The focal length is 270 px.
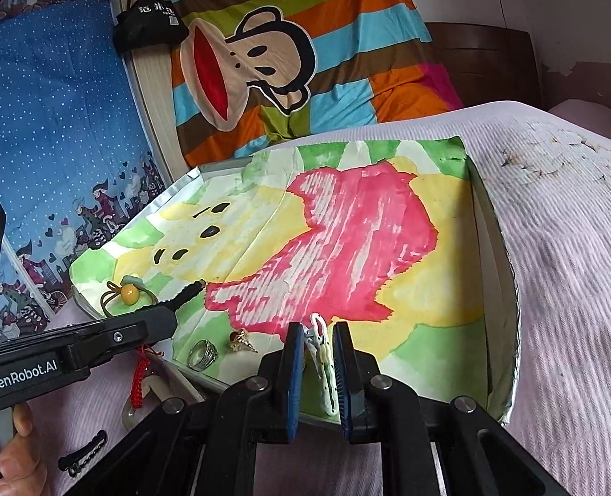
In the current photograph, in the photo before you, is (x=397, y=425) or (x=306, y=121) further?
(x=306, y=121)

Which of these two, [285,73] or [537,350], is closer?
[537,350]

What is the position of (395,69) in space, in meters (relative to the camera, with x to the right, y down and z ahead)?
(0.388, -0.797, 0.973)

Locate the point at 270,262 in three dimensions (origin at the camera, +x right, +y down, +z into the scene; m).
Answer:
(-0.027, 0.011, 0.207)

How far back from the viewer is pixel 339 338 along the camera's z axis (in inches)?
4.01

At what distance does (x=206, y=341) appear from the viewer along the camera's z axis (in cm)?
16.1

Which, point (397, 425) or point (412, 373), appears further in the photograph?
point (412, 373)

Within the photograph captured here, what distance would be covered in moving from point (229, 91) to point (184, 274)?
1.153 metres

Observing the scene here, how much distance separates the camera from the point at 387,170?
0.808 feet

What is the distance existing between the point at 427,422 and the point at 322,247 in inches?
6.21

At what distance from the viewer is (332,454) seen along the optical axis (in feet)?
0.304

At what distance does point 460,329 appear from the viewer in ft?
0.416

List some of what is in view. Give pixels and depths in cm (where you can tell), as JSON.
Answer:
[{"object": "silver ring", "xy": [202, 353]}, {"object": "pale hair clip", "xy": [321, 361], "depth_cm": 12.6}]

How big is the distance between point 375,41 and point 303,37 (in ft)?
1.166

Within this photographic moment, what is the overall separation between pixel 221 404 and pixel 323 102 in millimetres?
1185

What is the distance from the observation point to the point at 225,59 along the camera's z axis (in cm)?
104.3

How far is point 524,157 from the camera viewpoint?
0.198 metres

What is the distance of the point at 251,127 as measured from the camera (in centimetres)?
108.1
